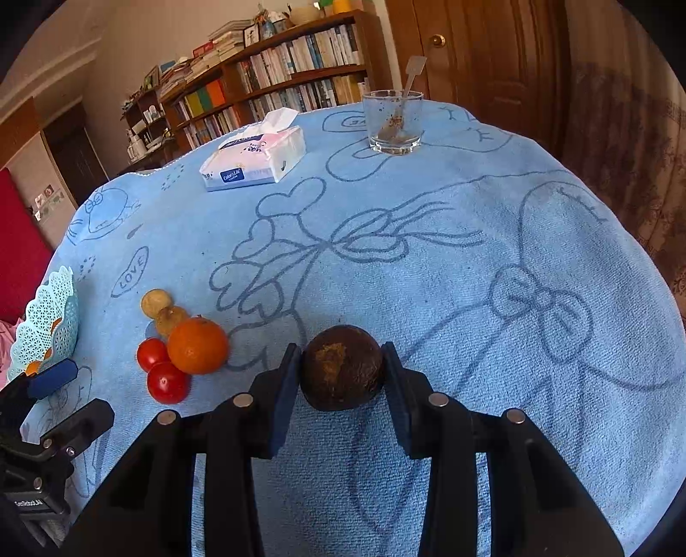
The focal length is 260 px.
- Length of the straight line joining the point at (137, 406) and the dark brown fruit @ (342, 366)? Roughly is fine.
- 166 millimetres
- Determine the distance from the point at (355, 222) to the point at (241, 180). Roughly is fine.
- 177 millimetres
- In this picture, how far from the camera is the point at (362, 219)? Roughly is fine.
- 214 millimetres
- Depth check: which is nearer the camera, the point at (242, 292) or the point at (289, 82)?
- the point at (242, 292)
- Which has the larger distance to the camera, the point at (137, 406) or the dark brown fruit @ (342, 366)?
- the point at (137, 406)
- which one closer to camera, the point at (135, 184) or the point at (355, 222)?
- the point at (355, 222)
